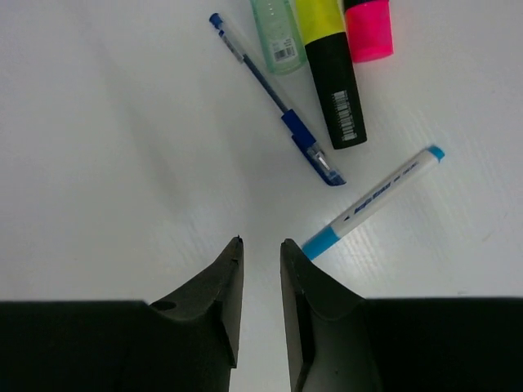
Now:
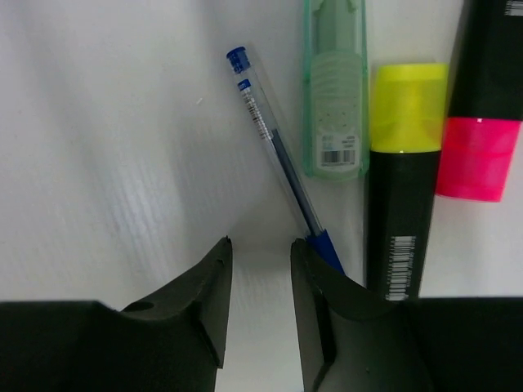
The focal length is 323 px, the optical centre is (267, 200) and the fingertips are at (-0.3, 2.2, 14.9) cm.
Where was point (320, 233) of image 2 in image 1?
[288, 111]
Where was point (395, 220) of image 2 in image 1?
[329, 81]
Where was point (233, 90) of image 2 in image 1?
[216, 38]
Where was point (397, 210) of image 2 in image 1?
[329, 76]
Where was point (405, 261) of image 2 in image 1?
[346, 109]
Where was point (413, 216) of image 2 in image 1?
[339, 76]
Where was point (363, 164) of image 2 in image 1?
[302, 55]
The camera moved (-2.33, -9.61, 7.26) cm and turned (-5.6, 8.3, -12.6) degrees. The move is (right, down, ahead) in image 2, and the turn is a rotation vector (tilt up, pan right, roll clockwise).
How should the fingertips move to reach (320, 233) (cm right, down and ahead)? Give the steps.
Match in image 1: (288, 111)
Lens distortion: small
Without the rotation = (288, 111) rotated by (5.6, -8.3, 12.6) degrees = (264, 78)
Parallax in y = 78 − 233 = -155 px
Pixels from centre = 78 − 200 = -122 px
Depth = (focal length × move down − pixels from centre × move ahead) ÷ parallax = (323 × (-9.61) − (-122) × 7.26) ÷ (-155) = (-3104.03 − (-885.72)) ÷ (-155) = -2218.31 ÷ (-155) = 14.3 cm
Right of the camera = (x − centre x) × depth ÷ focal length = (320 − 267) × 14.3 ÷ 323 = 2.3 cm
Down from the camera = (y − centre y) × depth ÷ focal length = (233 − 200) × 14.3 ÷ 323 = 1.5 cm
From the fingertips = (right, down, depth) − fingertips = (2.3, 1.5, 14.3) − (-0.3, 2.2, 14.9) = (2.6, -0.7, -0.6) cm
Between the fingers? maybe
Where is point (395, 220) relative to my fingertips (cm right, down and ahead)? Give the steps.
Match in image 1: (329, 81)
Lens distortion: small
Without the rotation = (329, 81) rotated by (5.6, -8.3, 12.6) degrees = (311, 59)
Parallax in y = 59 − 220 = -161 px
Pixels from centre = 59 − 200 = -141 px
Depth = (focal length × move down − pixels from centre × move ahead) ÷ parallax = (323 × (-9.61) − (-141) × 7.26) ÷ (-161) = (-3104.03 − (-1023.66)) ÷ (-161) = -2080.37 ÷ (-161) = 12.9 cm
Right of the camera = (x − centre x) × depth ÷ focal length = (395 − 267) × 12.9 ÷ 323 = 5.1 cm
Down from the camera = (y − centre y) × depth ÷ focal length = (220 − 200) × 12.9 ÷ 323 = 0.8 cm
From the fingertips = (right, down, depth) − fingertips = (5.1, 0.8, 12.9) − (-0.3, 2.2, 14.9) = (5.4, -1.4, -2.0) cm
Between the fingers? no
